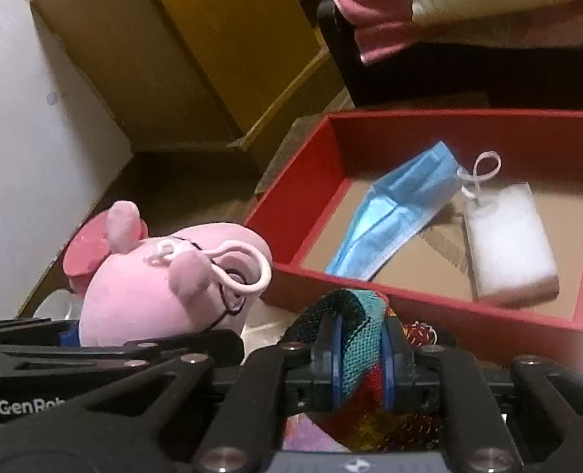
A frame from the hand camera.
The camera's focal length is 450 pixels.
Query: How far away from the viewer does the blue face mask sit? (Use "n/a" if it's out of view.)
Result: 378 millimetres.
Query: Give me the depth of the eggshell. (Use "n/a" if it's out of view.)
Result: n/a
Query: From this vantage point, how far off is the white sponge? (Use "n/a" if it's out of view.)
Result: 295 millimetres.
